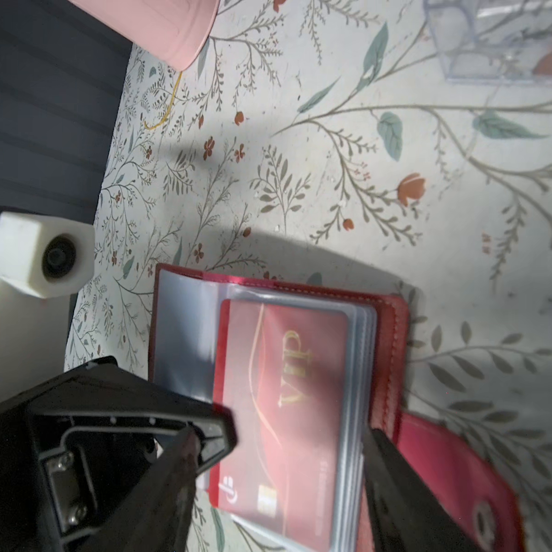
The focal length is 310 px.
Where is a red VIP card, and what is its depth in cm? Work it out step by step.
Location: (280, 361)
Edges: (266, 527), (286, 306)
Size in pixels = sqrt((286 - 266)**2 + (527 - 306)**2) = 222 px
Real size ~ 8.6 cm
Depth = focal length * real size / size in pixels = 310 * 8.6 / 222 = 12.0 cm
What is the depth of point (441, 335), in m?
0.111
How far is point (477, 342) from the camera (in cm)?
10.3
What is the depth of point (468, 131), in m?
0.113
